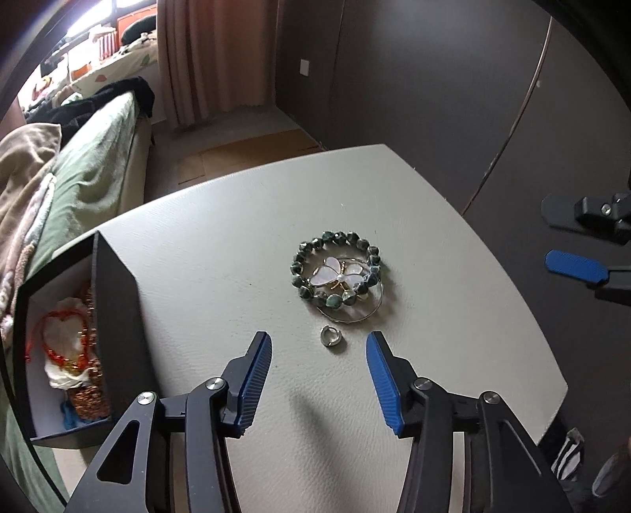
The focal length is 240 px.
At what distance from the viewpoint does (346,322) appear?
0.152m

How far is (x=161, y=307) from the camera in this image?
14.3 centimetres

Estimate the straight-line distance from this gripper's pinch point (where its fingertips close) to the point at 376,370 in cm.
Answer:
4.2

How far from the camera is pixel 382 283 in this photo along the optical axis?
0.169 metres

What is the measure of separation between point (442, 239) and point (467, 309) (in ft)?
0.222

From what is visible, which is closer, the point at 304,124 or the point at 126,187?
the point at 126,187

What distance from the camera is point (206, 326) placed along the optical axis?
14.1 cm

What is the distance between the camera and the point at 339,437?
0.114 meters

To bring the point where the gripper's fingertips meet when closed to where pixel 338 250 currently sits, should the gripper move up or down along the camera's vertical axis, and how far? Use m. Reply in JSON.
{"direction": "up", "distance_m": 0.053}

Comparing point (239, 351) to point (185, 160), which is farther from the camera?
point (185, 160)

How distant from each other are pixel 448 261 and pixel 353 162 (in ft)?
0.475

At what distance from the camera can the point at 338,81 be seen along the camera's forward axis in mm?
732

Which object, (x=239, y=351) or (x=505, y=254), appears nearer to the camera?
(x=239, y=351)

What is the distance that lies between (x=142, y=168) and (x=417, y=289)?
101.1 centimetres

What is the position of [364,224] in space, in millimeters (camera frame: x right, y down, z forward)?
(40, -42, 197)

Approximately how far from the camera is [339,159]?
9.64 inches

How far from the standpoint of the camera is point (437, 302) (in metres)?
0.163

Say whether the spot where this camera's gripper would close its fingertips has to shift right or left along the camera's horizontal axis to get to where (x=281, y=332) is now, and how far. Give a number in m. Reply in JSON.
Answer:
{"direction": "left", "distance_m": 0.022}

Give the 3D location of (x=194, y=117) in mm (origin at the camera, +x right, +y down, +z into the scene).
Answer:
(-718, -916, 1070)

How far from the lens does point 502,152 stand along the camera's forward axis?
0.367 m

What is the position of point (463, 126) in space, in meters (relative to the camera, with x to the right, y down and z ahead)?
(0.352, -0.357, 0.425)

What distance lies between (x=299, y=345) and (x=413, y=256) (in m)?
0.112

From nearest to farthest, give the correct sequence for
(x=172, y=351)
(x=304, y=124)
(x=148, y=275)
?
(x=172, y=351) < (x=148, y=275) < (x=304, y=124)

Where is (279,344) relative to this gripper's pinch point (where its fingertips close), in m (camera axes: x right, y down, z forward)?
(-0.023, 0.007, 0.010)

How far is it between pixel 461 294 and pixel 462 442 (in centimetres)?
11.3

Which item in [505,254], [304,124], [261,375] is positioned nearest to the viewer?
[261,375]

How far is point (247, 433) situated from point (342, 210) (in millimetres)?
181
